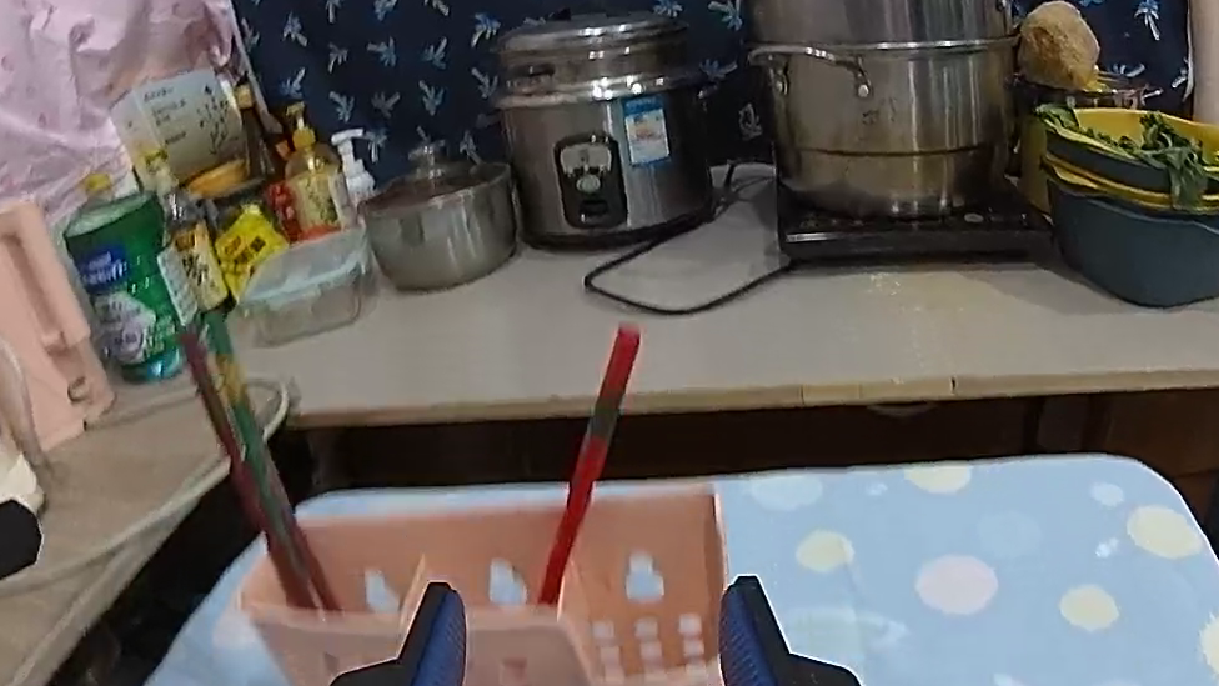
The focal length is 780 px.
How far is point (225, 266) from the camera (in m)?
0.952
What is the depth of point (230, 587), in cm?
52.2
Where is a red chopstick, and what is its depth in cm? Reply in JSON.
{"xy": [618, 371], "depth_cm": 27.1}
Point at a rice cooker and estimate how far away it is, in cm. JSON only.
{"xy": [597, 95], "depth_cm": 77.6}
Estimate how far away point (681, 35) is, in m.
0.808
